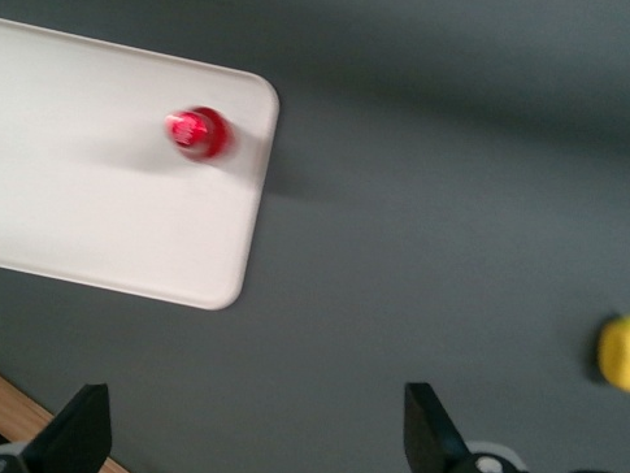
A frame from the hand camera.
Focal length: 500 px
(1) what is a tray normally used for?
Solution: holding or carrying items
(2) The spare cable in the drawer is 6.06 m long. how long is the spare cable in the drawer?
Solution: 6.06 m
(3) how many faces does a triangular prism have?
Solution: five
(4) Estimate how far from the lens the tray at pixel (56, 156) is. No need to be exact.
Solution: Maybe 538 mm.
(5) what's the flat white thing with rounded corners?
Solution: It looks like a white tray with a thin raised rim.
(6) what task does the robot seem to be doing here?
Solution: It looks like a pick-and-place job, moving small objects onto or off the white tray.
